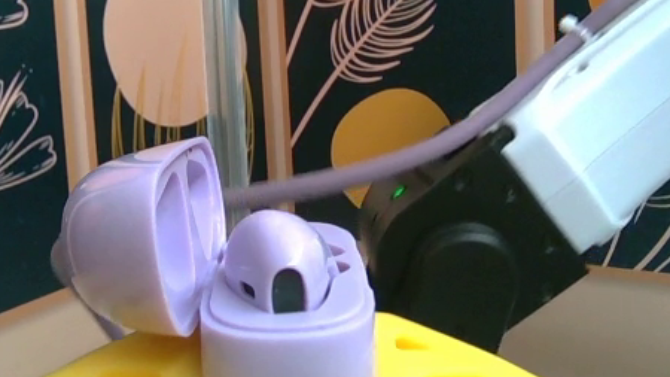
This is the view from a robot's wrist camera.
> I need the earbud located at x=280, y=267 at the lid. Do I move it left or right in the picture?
left
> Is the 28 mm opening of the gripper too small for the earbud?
nope
